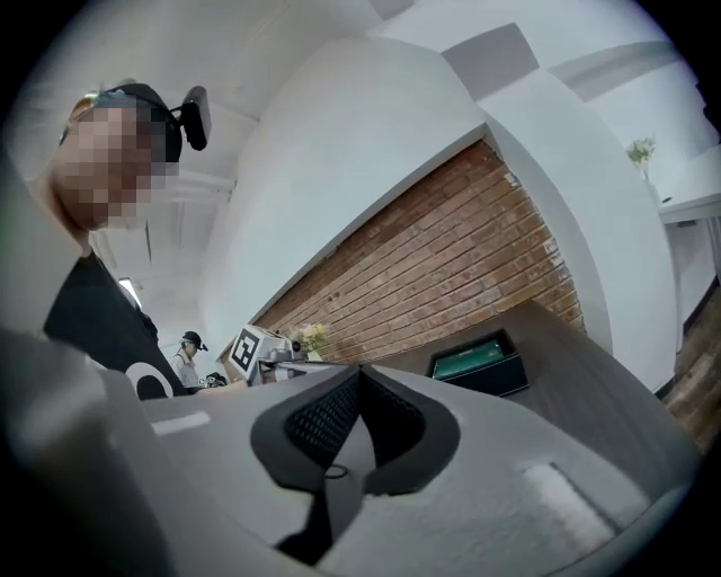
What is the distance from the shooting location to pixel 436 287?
716mm

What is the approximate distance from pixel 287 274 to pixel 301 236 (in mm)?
272

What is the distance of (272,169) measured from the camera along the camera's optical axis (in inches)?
40.27

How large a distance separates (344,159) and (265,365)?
888mm

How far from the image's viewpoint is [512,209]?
1.664ft

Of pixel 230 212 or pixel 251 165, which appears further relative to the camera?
pixel 230 212

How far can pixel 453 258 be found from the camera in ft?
2.178

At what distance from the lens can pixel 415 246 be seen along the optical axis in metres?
0.741

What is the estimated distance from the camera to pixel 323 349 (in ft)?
3.791

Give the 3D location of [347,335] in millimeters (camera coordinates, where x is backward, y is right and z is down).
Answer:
(-1022, -87, 305)

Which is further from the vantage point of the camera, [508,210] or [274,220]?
[274,220]

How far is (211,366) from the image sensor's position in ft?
8.137

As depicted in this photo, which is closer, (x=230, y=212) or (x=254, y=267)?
(x=254, y=267)

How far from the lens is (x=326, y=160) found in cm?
76.9

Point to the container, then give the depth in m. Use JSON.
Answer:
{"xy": [484, 372], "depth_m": 0.261}

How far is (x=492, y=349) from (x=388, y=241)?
2.070 feet

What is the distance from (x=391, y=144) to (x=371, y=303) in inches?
29.86

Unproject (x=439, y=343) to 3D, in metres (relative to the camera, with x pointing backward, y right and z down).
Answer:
(-0.693, 0.345, 0.254)
